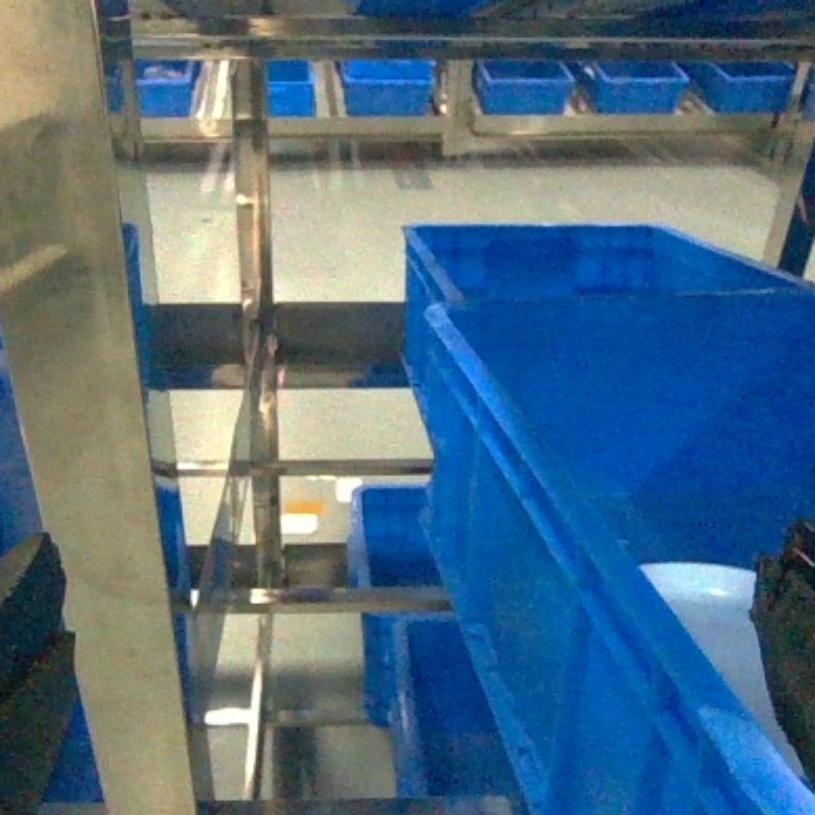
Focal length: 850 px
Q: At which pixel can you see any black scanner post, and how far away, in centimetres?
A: can't see any black scanner post
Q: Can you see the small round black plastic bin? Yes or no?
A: no
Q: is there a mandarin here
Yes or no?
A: no
Q: Does the photo show a shelf post? Yes or no?
A: yes
